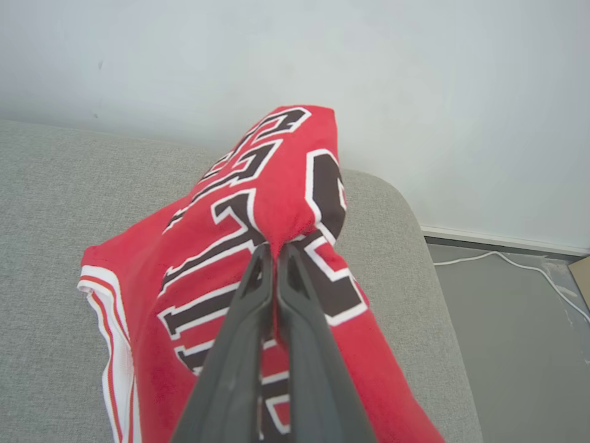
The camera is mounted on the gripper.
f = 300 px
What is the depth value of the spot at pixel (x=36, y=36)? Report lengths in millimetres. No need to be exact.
351
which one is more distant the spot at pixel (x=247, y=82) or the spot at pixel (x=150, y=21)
spot at pixel (x=247, y=82)
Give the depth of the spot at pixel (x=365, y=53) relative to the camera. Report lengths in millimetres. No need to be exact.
396
